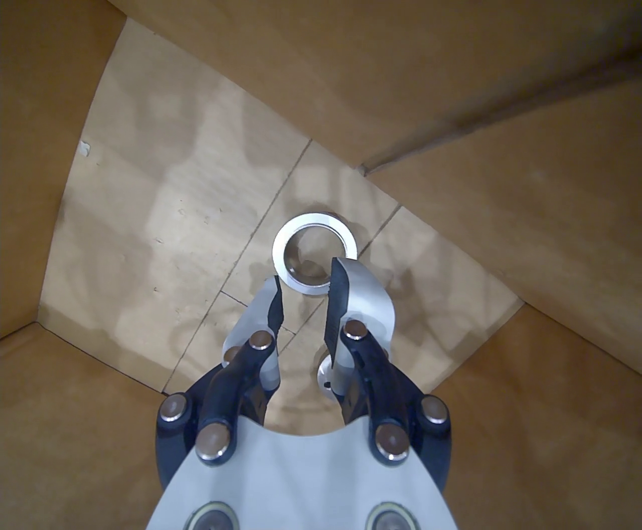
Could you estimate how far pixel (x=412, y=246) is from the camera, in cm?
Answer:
15.8cm
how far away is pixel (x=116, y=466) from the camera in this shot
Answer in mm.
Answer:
148mm
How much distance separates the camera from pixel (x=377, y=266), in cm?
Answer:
16.2cm
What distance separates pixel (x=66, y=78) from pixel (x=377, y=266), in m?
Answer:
0.205m
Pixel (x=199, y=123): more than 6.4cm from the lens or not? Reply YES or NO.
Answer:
YES
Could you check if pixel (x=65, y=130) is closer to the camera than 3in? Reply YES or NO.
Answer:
NO
